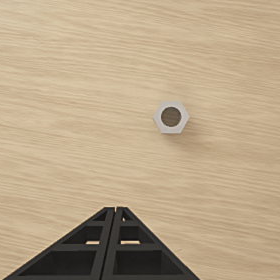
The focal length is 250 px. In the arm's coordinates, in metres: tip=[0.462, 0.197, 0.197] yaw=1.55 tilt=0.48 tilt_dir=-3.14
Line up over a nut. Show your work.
Nut: pixel (171, 107)
Where the gripper would land: (132, 182)
Gap right in the image ≈ 0.033 m
Gap up in the image ≈ 0.062 m
Image right, in the arm's axes = (cos(yaw), sin(yaw)) = (cos(1.55), sin(1.55)) = (0.021, 1.000)
Image up, in the arm's axes = (-sin(yaw), cos(yaw)) = (-1.000, 0.021)
Move = gap right · image right + gap up · image up = 0.033 · (0.021, 1.000) + 0.062 · (-1.000, 0.021) = (-0.061, 0.034) m
New position = tip + move = (0.462, 0.197) + (-0.061, 0.034) = (0.401, 0.231) m
Length of the move = √((-0.061)² + 0.034²) = 0.070 m
Lined up before the move (within 0.02 m)? 0.070 ≥ 0.02, so no
